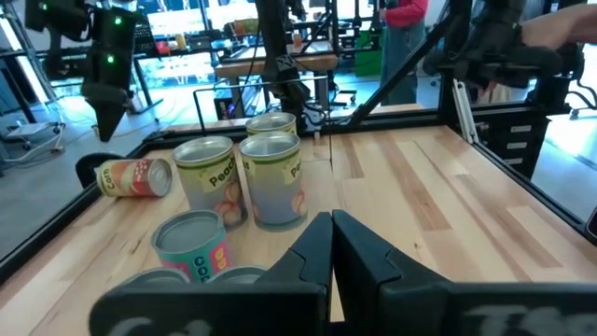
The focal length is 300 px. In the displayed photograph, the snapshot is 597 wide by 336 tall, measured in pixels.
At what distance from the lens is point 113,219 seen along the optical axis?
485 mm

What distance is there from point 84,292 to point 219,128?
1.614 feet

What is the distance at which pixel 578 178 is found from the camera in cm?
196.6

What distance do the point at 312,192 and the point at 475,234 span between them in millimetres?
217

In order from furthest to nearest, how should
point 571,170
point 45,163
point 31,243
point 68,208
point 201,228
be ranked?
point 45,163 → point 571,170 → point 68,208 → point 31,243 → point 201,228

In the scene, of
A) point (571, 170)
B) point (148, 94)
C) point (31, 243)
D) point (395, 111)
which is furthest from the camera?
point (148, 94)

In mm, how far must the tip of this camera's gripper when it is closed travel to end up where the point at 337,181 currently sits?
425

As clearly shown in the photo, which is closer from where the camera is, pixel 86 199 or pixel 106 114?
pixel 106 114

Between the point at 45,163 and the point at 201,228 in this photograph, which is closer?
the point at 201,228

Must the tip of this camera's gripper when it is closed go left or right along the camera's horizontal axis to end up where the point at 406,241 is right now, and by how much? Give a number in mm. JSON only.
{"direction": "right", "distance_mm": 124}

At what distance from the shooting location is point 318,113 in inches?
29.93

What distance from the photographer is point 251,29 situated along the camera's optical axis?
2.931 m

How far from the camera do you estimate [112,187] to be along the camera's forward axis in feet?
1.729

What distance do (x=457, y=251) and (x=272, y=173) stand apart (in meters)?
0.241

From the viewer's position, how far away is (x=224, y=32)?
3.459 metres

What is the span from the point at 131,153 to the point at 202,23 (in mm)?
3404

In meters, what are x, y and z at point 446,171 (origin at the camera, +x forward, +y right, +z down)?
(0.527, 0.253, 0.000)

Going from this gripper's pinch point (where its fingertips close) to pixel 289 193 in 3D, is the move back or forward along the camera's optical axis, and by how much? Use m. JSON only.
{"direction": "forward", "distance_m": 0.229}

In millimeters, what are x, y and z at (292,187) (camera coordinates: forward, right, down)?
(336, -10, 18)

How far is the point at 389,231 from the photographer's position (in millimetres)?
402

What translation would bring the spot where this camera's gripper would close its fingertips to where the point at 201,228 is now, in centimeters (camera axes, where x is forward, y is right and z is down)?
(18.3, -10.8, 3.6)

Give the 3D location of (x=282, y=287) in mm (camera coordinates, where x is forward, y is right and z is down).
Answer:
(35, -2, 14)

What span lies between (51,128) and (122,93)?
384.3 centimetres

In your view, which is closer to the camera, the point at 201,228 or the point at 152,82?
the point at 201,228

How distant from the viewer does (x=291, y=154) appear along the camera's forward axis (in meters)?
0.321

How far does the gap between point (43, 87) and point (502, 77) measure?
505.4 cm

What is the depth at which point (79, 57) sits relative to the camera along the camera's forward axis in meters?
0.442
